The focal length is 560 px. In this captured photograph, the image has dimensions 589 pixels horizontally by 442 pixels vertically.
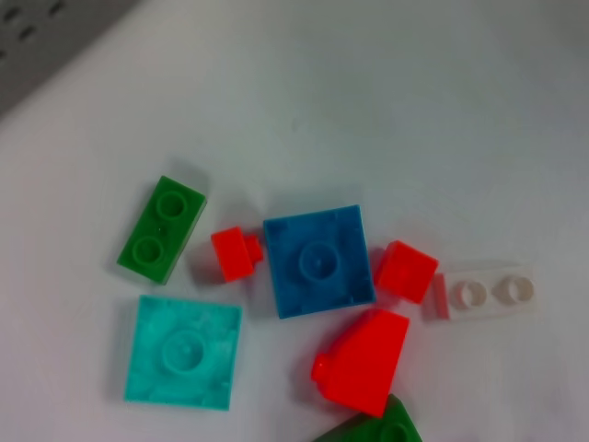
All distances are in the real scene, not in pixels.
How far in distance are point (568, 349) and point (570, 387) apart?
13 millimetres

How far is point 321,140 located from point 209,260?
5.6 cm

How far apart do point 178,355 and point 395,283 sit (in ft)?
0.235

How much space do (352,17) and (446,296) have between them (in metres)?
0.102

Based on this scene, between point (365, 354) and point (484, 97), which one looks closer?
point (365, 354)

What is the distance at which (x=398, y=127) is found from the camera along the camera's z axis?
0.641 ft

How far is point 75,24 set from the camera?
0.162 m

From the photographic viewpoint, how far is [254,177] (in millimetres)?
189

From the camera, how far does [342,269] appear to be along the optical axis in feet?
0.590

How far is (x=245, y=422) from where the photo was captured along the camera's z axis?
7.13 inches

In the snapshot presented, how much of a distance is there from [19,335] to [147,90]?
0.088 metres

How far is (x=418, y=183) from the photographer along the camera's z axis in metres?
0.194

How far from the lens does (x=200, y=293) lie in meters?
0.184

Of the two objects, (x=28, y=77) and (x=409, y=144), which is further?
(x=409, y=144)

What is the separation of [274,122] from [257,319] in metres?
0.067

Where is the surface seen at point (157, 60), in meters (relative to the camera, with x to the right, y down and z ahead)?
(-0.044, -0.055, 0.189)

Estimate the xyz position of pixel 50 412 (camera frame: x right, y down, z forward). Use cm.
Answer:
(-7.4, 5.8, 17.5)

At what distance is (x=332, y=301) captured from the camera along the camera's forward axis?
0.587ft

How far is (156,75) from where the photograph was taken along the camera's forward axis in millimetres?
189

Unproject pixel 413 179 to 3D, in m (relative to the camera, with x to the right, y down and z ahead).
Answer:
(0.043, -0.016, 0.194)

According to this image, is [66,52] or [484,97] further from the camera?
[484,97]
